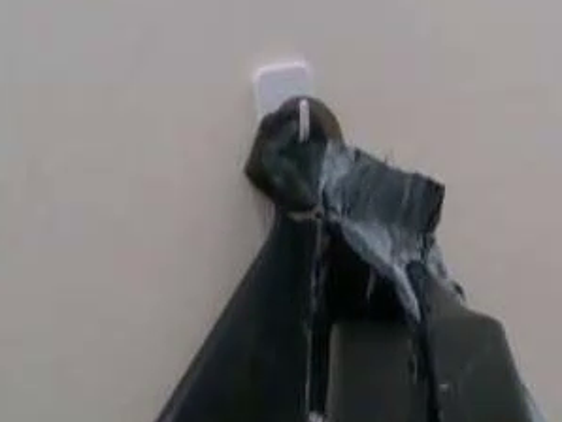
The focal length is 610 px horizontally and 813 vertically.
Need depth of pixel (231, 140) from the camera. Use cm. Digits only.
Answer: 49.8
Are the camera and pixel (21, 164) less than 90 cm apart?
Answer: Yep.
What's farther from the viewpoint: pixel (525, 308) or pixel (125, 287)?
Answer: pixel (525, 308)
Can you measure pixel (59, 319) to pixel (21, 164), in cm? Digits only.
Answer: 8.4
